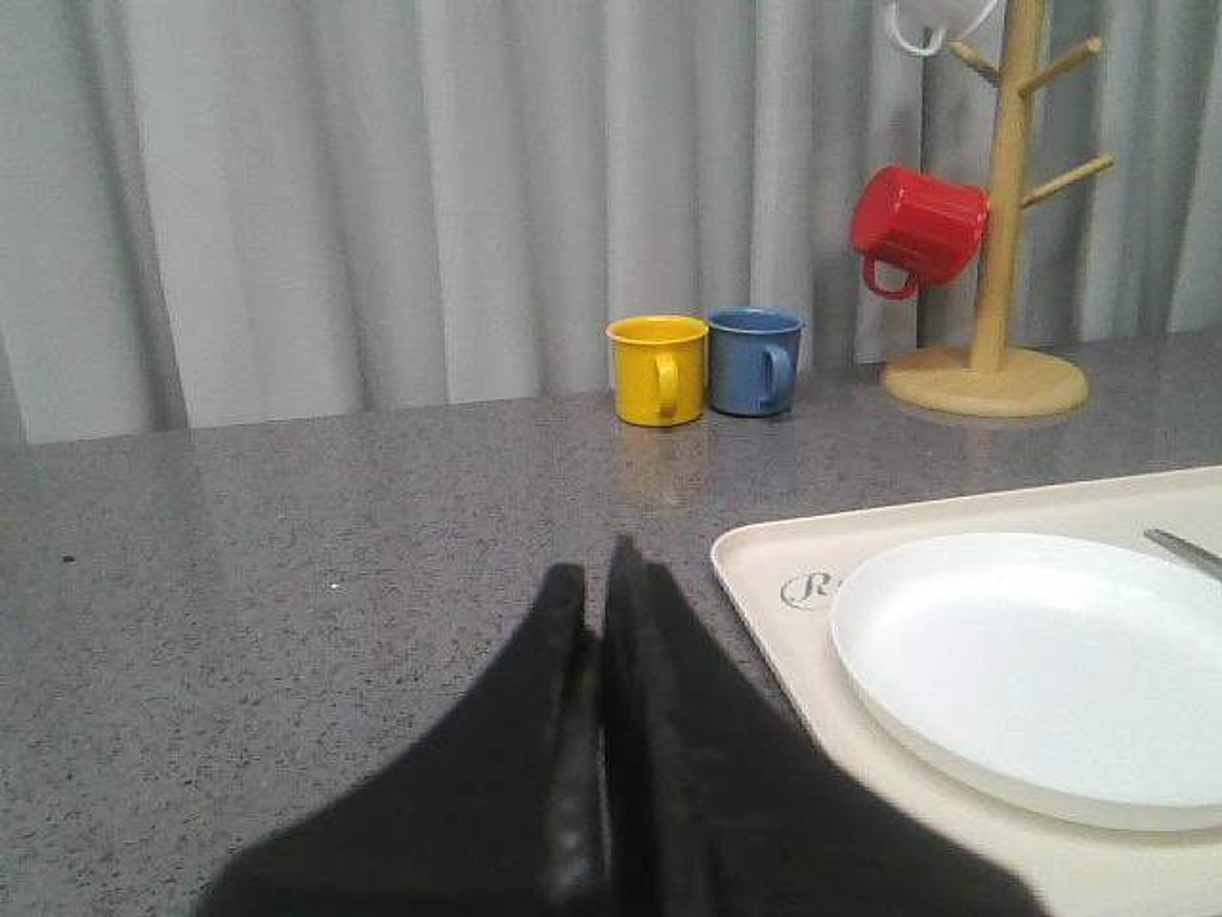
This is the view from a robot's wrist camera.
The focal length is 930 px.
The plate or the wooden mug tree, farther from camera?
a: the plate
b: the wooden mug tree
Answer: b
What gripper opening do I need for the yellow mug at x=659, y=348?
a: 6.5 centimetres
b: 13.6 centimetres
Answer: a
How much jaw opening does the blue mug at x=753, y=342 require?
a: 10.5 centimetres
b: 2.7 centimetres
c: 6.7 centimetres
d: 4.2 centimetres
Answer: c
